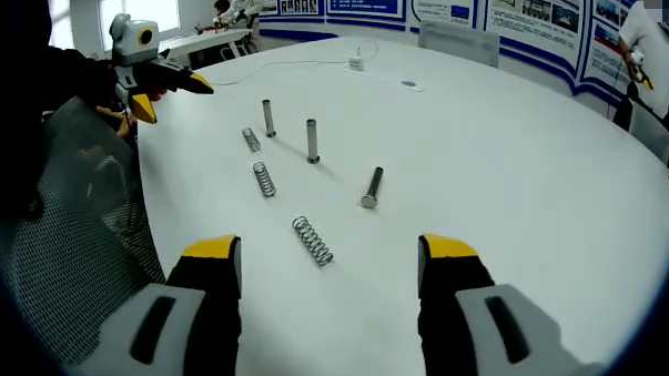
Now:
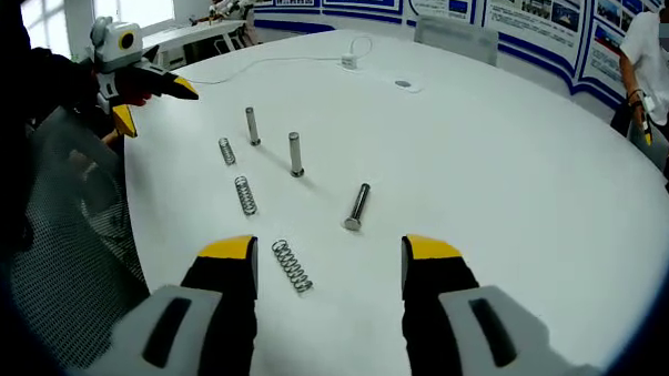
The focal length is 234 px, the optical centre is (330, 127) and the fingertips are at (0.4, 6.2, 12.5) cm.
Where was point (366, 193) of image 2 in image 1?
[380, 175]
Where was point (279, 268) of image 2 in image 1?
[299, 244]
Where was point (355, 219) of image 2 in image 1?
[372, 196]
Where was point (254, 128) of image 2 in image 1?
[270, 120]
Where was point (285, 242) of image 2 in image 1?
[305, 218]
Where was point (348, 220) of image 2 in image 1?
[365, 197]
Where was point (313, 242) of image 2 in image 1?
[331, 220]
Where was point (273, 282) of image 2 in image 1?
[291, 258]
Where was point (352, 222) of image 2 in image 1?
[368, 199]
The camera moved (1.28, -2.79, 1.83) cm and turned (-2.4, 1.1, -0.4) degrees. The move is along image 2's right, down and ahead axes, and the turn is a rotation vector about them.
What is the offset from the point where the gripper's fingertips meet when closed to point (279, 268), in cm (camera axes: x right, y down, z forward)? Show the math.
Same point in image 1: (299, 244)
Lens distortion: too large to triangulate
Depth by eye ~ 18.1 cm
Right of the camera ~ -4.6 cm
Down from the camera ~ 12.8 cm
Offset = (right, down, depth) - fingertips = (-4.6, 12.8, 18.1) - (0.4, 6.2, 12.5) = (-5.0, 6.6, 5.6) cm
Would the fingertips close on that exact spot? no
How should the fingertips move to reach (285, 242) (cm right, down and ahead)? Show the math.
Same point in image 1: (305, 218)
Lens distortion: too large to triangulate
Depth by eye ~ 19.9 cm
Right of the camera ~ -4.2 cm
Down from the camera ~ 10.8 cm
Offset = (right, down, depth) - fingertips = (-4.2, 10.8, 19.9) - (0.4, 6.2, 12.5) = (-4.6, 4.6, 7.4) cm
Would the fingertips close on that exact spot? no
